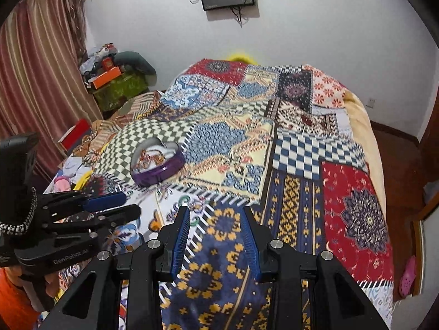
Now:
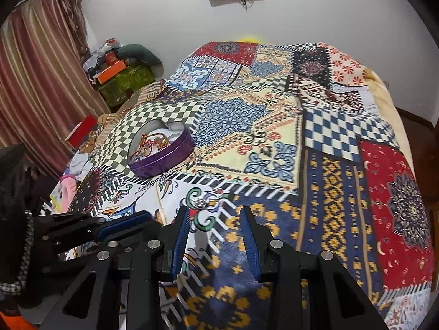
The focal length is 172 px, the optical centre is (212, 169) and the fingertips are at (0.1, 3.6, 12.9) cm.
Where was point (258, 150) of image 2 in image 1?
[234, 170]
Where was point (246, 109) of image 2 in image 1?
[229, 133]
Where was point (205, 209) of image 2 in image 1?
[192, 210]
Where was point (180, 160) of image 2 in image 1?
[173, 173]
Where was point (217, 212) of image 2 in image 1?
[201, 213]
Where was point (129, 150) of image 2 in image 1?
[131, 162]
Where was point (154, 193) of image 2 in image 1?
[153, 198]
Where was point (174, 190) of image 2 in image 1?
[169, 196]
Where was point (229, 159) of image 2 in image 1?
[211, 175]
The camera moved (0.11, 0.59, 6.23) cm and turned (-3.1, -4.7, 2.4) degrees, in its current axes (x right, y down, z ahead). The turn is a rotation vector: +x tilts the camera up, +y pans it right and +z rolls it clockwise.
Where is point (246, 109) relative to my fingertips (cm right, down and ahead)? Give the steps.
Match in image 1: (229, 133)
Lens distortion: too large to triangulate
Estimated depth ≈ 26.5 cm
Right of the camera ≈ 5.6 cm
Down from the camera ≈ -9.7 cm
Offset = (right, down, depth) − fingertips = (5.6, -9.7, 26.5) − (0.1, 3.6, 12.9) = (5.5, -13.3, 13.6) cm
Between the fingers? no
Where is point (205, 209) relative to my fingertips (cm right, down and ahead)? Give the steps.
Match in image 1: (192, 210)
Lens distortion: small
Without the rotation = (192, 210) rotated by (3.1, 4.7, -2.4) degrees = (208, 201)
Parallax in y = 201 − 209 = -8 px, too small to triangulate
Estimated depth ≈ 15.2 cm
Right of the camera = (x − centre x) × depth ÷ focal length = (205 − 212) × 15.2 ÷ 172 = -0.6 cm
Down from the camera = (y − centre y) × depth ÷ focal length = (209 − 169) × 15.2 ÷ 172 = 3.5 cm
Offset = (right, down, depth) − fingertips = (-0.6, 3.5, 15.2) − (0.1, 3.6, 12.9) = (-0.7, -0.1, 2.3) cm
Between the fingers? no
